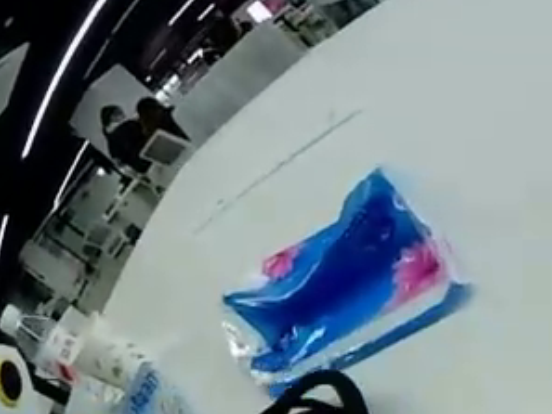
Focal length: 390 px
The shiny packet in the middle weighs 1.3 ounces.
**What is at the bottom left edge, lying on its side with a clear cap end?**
A plastic bottle

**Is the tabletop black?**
No, it's white.

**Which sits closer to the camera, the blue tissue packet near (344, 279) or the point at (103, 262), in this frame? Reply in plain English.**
The blue tissue packet near (344, 279) is nearer.

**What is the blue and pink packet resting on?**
The blue and pink packet is on a white table.

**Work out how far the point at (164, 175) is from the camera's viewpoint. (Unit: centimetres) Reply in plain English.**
Approximately 349.7 cm.

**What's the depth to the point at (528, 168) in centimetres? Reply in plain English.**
The camera is 17.1 cm from the point at (528, 168).

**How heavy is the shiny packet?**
1.3 ounces

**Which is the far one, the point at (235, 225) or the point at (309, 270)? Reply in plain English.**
The point at (235, 225), I'd say.

